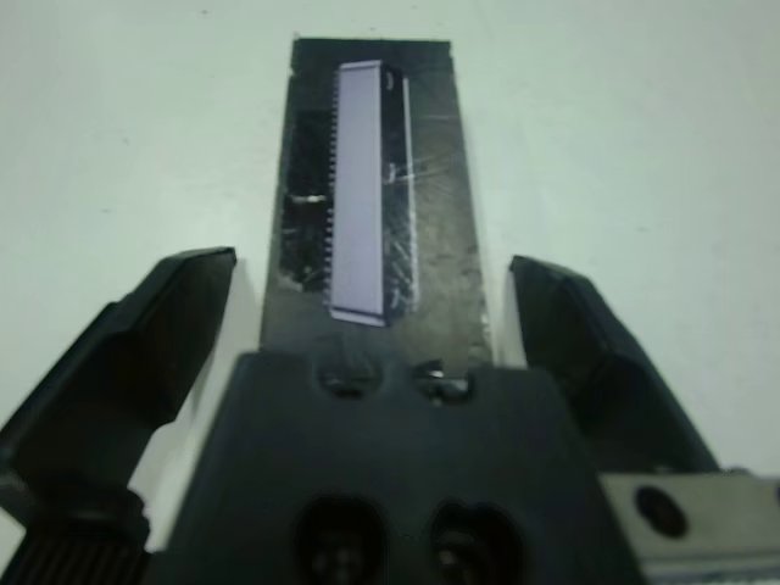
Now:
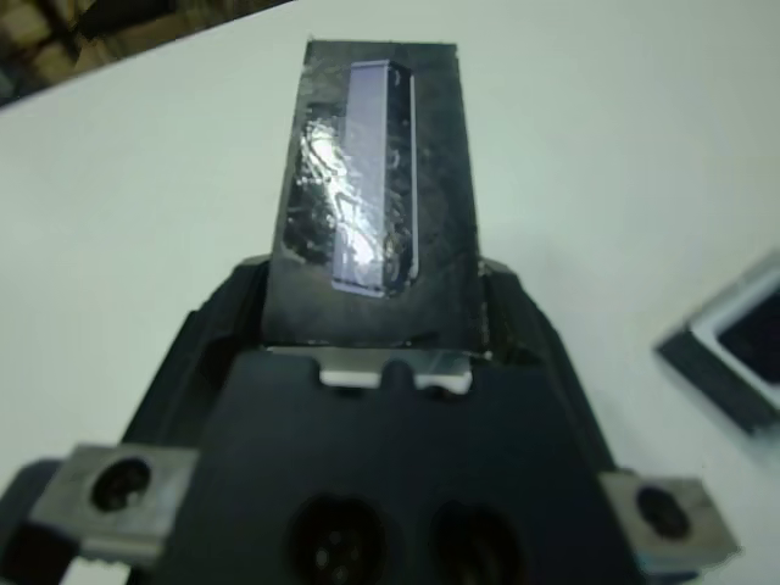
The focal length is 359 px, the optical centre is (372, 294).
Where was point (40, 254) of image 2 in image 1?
[30, 32]
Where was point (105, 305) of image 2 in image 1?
[89, 124]
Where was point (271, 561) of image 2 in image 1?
on the gripper
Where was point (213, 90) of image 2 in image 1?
out of view
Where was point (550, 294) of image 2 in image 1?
[704, 312]
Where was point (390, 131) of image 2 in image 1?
moved
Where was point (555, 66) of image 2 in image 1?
out of view
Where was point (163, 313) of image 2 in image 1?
[162, 161]
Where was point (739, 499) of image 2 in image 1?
out of view
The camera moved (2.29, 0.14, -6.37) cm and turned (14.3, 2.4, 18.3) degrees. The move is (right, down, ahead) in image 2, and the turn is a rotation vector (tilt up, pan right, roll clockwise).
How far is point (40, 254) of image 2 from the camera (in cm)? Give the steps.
In image 1: (30, 32)
Lens distortion: too large to triangulate
Depth by eye ≈ 25.6 cm
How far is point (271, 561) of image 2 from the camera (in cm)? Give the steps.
In image 1: it moves with the camera, so can't triangulate
Depth by eye ≈ 3.8 cm
